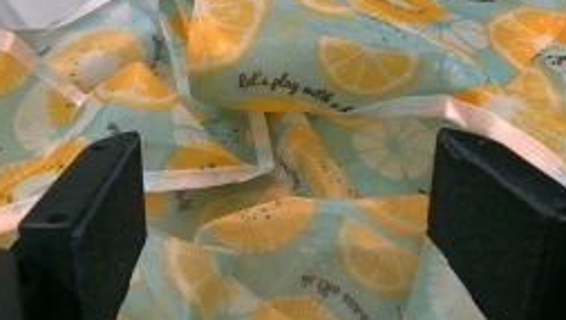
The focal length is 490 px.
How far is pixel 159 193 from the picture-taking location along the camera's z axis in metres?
0.177

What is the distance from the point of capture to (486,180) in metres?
0.081

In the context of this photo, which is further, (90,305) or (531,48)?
(531,48)

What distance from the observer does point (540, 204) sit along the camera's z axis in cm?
6.9

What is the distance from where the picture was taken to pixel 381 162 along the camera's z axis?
0.184 meters

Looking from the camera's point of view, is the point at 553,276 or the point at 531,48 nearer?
the point at 553,276

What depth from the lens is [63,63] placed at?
208mm

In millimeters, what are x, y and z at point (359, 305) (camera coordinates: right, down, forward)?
(26, 50, 173)

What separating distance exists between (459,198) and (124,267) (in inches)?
2.36

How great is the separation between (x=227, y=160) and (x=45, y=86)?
0.251ft

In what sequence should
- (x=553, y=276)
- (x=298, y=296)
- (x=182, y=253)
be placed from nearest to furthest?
1. (x=553, y=276)
2. (x=182, y=253)
3. (x=298, y=296)

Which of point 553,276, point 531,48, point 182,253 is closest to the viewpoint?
point 553,276

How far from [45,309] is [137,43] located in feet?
0.585

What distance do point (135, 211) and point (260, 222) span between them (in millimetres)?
84

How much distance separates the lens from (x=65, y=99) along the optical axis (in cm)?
18.7

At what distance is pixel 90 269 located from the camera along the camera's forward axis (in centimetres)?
6.8

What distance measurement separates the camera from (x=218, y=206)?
0.189 m

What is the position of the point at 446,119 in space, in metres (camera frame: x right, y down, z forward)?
(0.056, -0.014, 0.172)

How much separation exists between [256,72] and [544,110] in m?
0.102

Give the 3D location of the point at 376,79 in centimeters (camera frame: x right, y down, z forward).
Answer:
(3.4, -2.9, 17.8)

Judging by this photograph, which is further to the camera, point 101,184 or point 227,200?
point 227,200

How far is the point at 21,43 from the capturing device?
17.7 cm

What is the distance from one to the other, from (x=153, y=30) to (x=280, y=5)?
0.078 m
